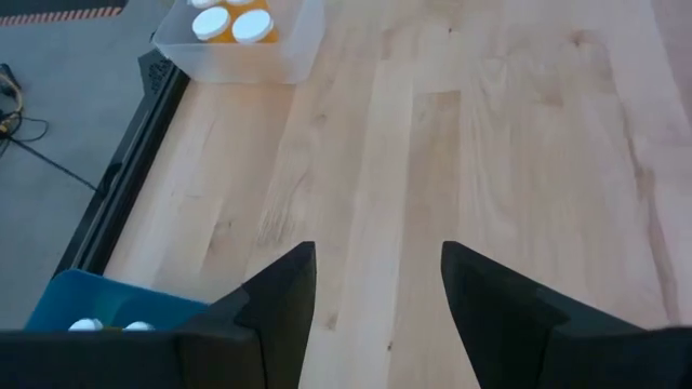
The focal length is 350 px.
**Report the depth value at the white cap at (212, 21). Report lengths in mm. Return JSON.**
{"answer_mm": 394}

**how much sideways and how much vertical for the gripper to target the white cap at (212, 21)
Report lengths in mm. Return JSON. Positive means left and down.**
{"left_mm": 166, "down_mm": -109}

